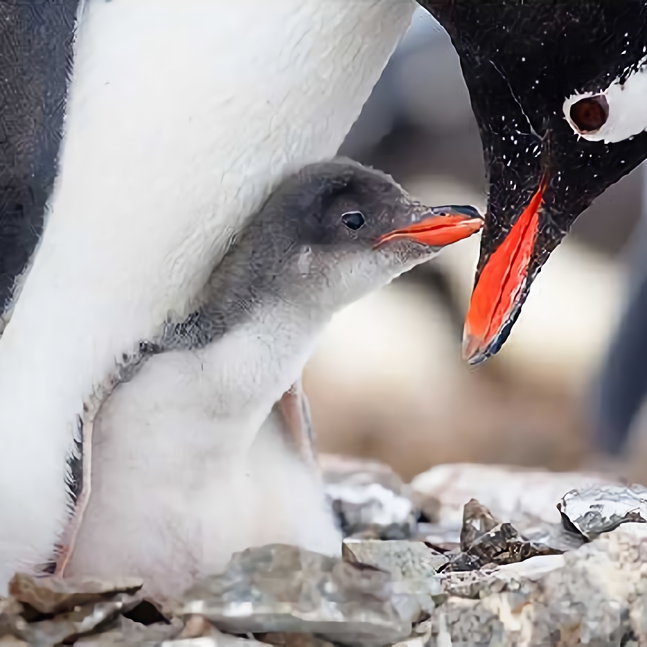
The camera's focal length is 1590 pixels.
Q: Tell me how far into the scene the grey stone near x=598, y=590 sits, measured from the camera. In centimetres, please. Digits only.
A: 67
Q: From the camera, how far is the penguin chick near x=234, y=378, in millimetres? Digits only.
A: 684
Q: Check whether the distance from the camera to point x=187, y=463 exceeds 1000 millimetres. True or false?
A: False.
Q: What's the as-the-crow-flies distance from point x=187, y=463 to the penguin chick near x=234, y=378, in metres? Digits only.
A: 0.04
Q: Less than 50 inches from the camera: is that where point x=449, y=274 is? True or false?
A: True.
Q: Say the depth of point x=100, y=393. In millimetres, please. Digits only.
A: 687
